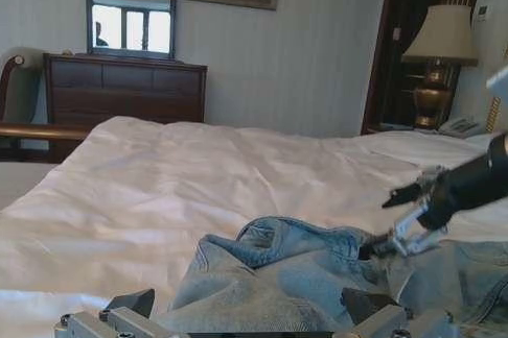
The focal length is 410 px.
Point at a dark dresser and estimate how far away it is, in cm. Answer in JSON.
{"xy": [92, 88], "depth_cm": 297.0}
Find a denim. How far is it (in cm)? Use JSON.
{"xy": [278, 278], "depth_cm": 37.9}
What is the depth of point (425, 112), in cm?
257.5
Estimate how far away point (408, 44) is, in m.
3.491
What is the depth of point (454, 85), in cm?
262.6
